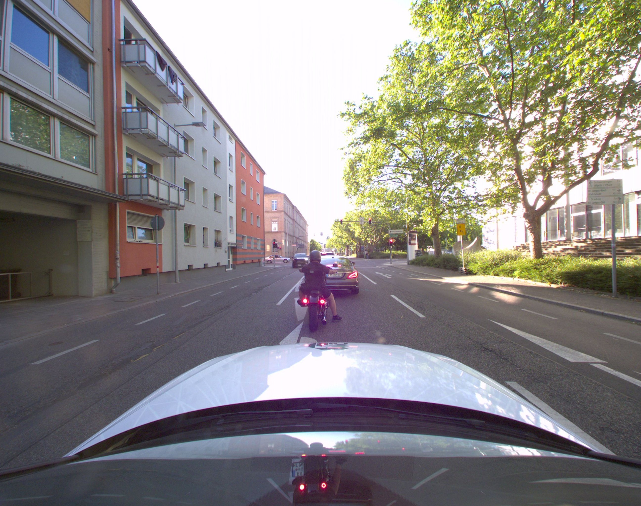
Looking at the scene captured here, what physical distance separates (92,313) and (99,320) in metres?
0.95

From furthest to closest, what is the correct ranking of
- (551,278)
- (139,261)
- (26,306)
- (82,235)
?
(139,261) → (551,278) → (82,235) → (26,306)

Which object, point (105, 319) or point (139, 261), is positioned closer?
point (105, 319)

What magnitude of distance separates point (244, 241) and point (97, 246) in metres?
15.9

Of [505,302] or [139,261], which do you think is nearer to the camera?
[505,302]

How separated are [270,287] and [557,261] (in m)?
12.7

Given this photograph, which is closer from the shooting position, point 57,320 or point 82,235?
point 57,320

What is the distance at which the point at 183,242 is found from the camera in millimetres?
14051

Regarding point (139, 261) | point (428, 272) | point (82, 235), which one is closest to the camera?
point (82, 235)

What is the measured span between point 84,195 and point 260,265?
22.3 metres

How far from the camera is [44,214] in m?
7.85

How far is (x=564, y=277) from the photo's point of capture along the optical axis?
895 centimetres

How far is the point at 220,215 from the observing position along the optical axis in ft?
62.6

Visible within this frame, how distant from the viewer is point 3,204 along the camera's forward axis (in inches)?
269

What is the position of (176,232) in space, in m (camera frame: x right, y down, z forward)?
(-8.14, -1.01, 13.13)

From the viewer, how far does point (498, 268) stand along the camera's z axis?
12357mm

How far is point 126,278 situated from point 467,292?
14017 millimetres

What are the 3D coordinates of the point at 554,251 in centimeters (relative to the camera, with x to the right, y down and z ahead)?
(1628, 2, 1705)

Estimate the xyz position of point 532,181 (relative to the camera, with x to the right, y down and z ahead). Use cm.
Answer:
(1046, -351, 1210)

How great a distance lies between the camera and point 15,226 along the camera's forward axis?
9.09 meters

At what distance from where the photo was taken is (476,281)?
1160 centimetres

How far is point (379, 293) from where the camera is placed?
29.5 feet

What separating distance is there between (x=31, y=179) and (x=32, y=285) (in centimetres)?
535
